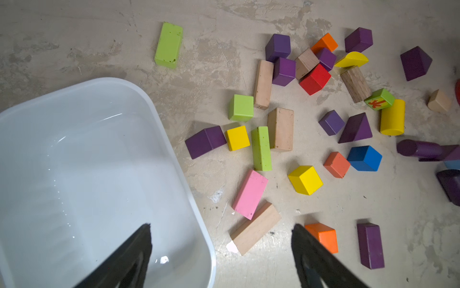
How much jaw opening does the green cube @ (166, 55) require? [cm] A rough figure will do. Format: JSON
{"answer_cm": 3}
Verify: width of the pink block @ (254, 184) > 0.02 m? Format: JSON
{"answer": true}
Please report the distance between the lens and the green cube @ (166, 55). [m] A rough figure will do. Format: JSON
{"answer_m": 0.23}
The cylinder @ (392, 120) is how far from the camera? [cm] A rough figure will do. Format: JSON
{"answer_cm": 29}
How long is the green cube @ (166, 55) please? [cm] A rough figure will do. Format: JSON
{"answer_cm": 6}
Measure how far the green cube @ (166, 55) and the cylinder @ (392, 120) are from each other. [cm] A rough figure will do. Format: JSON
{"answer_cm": 40}
